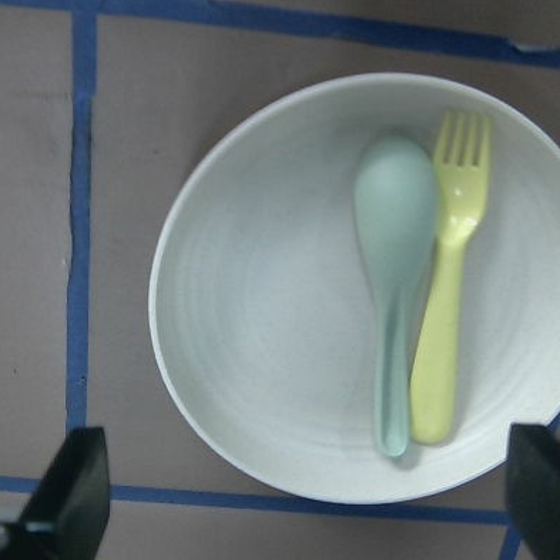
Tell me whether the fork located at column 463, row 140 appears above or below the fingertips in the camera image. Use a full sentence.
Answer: The fork located at column 463, row 140 appears above the fingertips in the camera image.
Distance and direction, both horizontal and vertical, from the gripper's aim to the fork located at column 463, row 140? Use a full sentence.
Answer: Getting the TCP in line with the fork takes 71 millimeters to the right and 68 millimeters up.
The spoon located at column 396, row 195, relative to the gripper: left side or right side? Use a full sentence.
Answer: The side of the gripper that the spoon is on is the right.
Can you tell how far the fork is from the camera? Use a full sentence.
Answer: The camera is separated from the fork by 277 millimeters.
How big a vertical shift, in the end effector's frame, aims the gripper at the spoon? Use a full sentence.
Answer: Viewed through the wrist-mounted camera, the spoon is displaced vertically from the gripper's boresight by 45 millimeters up.
